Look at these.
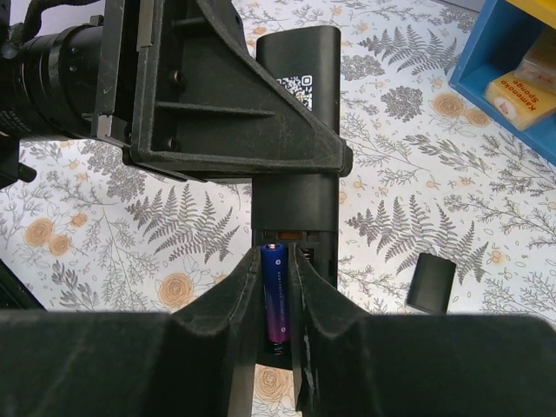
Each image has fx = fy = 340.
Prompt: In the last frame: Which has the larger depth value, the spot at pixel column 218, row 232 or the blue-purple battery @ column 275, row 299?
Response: The spot at pixel column 218, row 232.

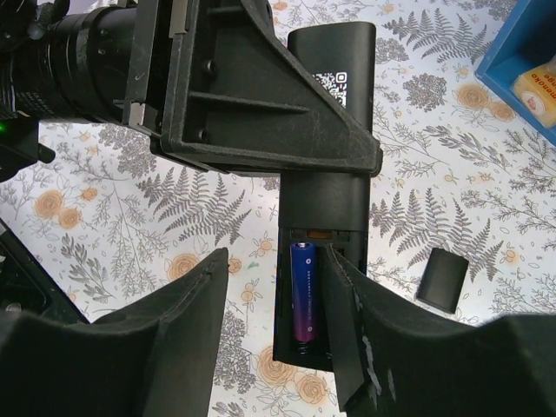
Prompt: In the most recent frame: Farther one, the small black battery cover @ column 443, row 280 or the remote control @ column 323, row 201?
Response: The small black battery cover.

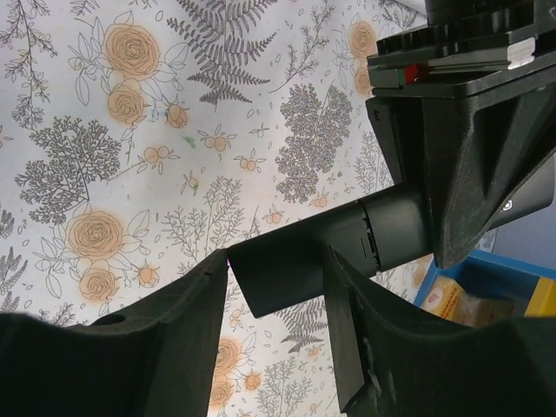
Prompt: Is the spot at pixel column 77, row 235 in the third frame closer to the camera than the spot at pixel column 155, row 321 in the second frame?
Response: No.

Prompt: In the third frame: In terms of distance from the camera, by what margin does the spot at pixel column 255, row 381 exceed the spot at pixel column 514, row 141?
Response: Approximately 9.6 in.

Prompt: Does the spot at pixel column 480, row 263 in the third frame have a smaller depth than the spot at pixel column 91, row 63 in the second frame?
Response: No.

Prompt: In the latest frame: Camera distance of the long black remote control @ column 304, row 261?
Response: Approximately 5.8 in.

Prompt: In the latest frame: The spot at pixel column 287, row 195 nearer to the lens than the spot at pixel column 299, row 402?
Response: Yes.

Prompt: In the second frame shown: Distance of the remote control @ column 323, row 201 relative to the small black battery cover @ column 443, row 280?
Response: Approximately 10.8 in.

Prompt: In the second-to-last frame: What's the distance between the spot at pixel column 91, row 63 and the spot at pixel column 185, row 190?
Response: Approximately 11.0 in.

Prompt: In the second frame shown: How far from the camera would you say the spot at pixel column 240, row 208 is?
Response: Approximately 16.4 in.

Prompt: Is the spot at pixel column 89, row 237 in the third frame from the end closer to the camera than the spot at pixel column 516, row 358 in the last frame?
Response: No.

